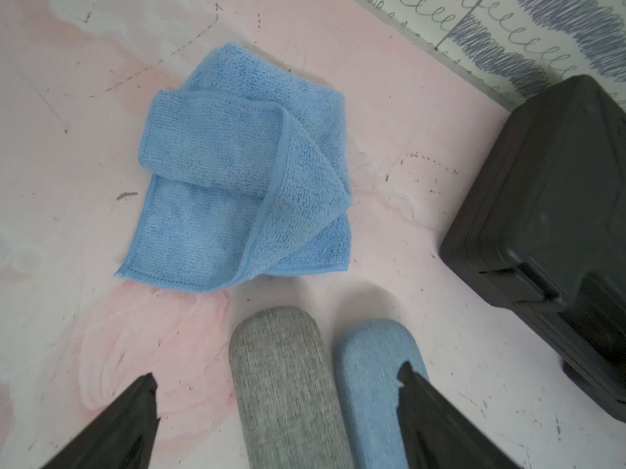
The black carry case located at column 564, row 242 lies roughly 9.0 inches from the fingertips.
The blue cloth located at column 243, row 147 is located 5.4 inches from the end effector's fingertips.
